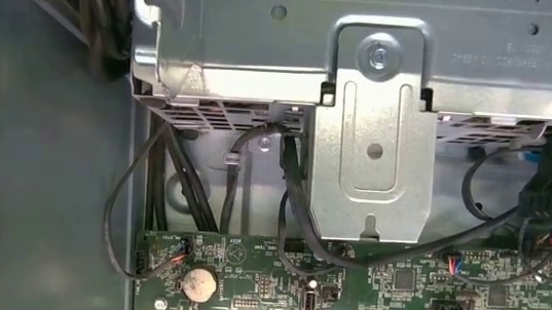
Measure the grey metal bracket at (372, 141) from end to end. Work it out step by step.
Real span ≈ 8.7 cm
Edges: (368, 237), (378, 17)
Span in the image = √((378 − 368)² + (237 − 17)²) = 220 px
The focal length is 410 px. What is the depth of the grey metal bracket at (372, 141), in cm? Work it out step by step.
Distance = focal length × real span ÷ span in the image = 410 × 8.7 ÷ 220 = 16.2 cm
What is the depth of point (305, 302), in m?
0.24
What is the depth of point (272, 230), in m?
0.26
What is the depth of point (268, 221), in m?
0.26
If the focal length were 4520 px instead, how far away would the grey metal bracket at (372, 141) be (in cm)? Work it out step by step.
Distance = focal length × real span ÷ span in the image = 4520 × 8.7 ÷ 220 = 178.7 cm
